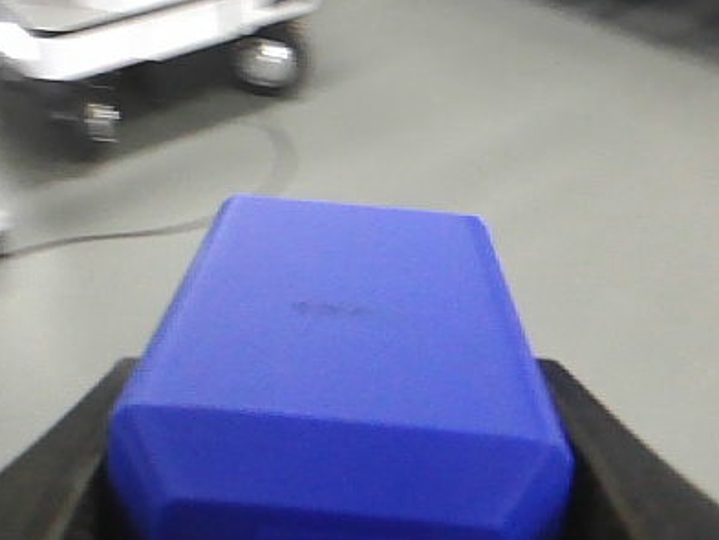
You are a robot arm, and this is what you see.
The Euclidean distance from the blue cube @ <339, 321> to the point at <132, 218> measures 70 in.
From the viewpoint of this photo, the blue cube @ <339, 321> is 4 in away.
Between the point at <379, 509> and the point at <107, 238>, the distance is 69 in.
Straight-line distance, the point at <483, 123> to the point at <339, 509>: 87 in.
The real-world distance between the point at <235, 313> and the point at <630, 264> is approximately 71 in.
